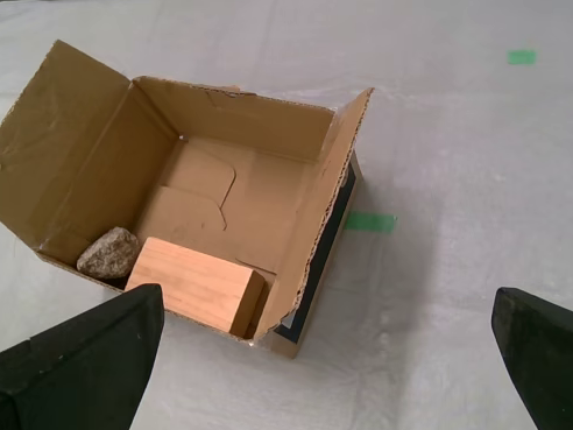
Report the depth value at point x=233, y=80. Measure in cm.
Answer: about 58.0 cm
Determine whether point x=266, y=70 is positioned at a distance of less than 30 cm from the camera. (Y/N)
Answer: N
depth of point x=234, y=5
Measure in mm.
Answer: about 643 mm
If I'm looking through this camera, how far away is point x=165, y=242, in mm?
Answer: about 449 mm
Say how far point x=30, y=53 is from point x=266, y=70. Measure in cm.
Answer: about 42.2 cm
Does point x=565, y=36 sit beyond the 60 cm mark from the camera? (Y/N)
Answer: N
